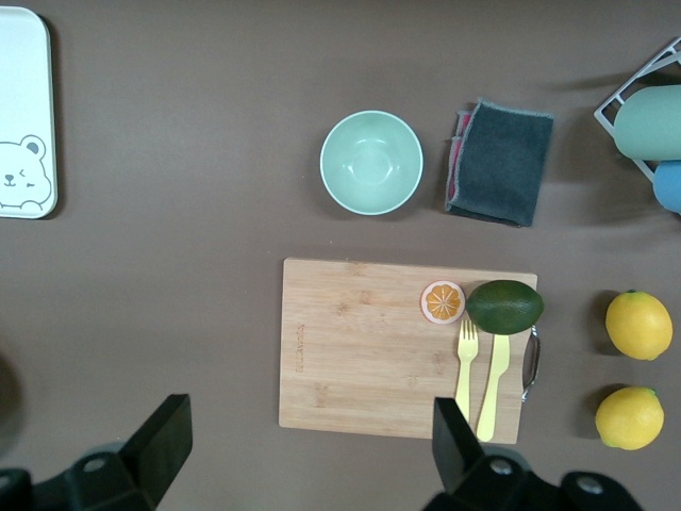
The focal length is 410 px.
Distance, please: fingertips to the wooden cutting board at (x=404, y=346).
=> 15.7 in
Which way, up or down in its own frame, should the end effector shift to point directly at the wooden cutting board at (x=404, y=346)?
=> down
